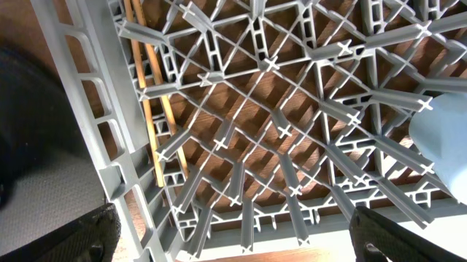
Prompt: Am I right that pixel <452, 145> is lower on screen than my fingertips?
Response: No.

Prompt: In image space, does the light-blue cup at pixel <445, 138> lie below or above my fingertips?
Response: In the image, the light-blue cup at pixel <445, 138> is above the fingertips.

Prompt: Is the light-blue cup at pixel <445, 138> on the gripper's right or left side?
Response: The light-blue cup at pixel <445, 138>? right.

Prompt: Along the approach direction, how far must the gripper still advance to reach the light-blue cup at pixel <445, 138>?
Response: 10.4 centimetres in the pointing direction.

